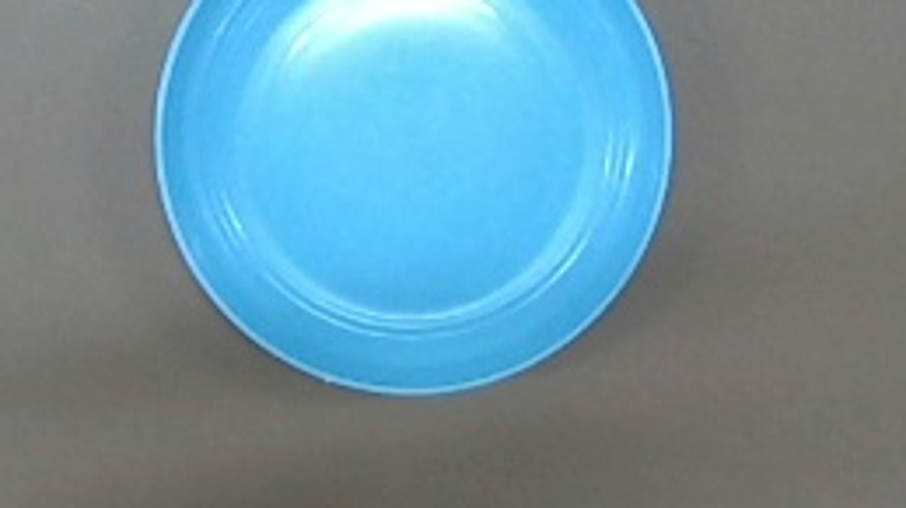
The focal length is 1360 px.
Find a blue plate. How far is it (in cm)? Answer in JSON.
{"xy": [414, 138], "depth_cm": 53.6}
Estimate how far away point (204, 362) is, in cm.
55.3
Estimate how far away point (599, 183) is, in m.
0.54
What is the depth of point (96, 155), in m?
0.54
